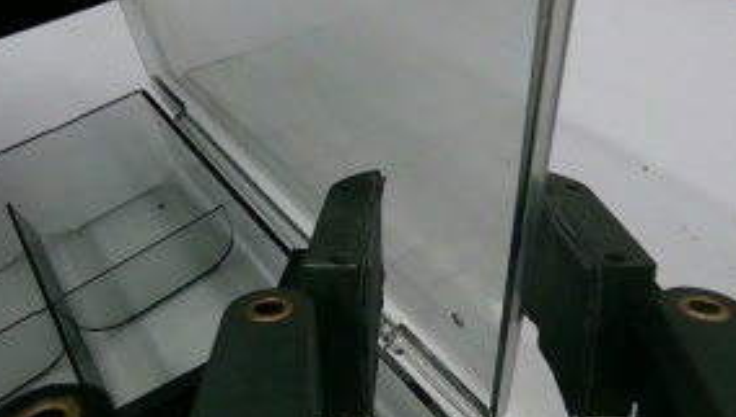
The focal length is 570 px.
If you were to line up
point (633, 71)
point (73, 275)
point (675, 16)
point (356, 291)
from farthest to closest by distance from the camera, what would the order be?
1. point (675, 16)
2. point (633, 71)
3. point (73, 275)
4. point (356, 291)

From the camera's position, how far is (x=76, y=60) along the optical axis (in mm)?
342

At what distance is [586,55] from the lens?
27.1 centimetres

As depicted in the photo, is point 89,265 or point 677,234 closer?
point 677,234

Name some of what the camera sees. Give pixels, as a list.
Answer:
- lid (377, 115)

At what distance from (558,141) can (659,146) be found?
0.131ft

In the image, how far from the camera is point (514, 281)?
75 mm

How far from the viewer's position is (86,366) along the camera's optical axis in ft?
0.574

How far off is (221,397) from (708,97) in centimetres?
25.3

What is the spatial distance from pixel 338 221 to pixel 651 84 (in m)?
0.225

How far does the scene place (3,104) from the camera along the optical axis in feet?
1.036

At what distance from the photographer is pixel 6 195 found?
21.1cm

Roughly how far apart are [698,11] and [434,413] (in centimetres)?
28.9

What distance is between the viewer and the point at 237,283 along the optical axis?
0.666 feet

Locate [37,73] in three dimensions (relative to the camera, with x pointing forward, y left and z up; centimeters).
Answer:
(33.6, 19.2, 7.9)

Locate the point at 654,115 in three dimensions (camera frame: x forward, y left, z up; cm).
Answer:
(23.4, -12.4, 4.0)

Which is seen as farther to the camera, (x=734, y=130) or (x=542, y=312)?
(x=734, y=130)

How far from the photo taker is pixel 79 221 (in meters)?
0.236
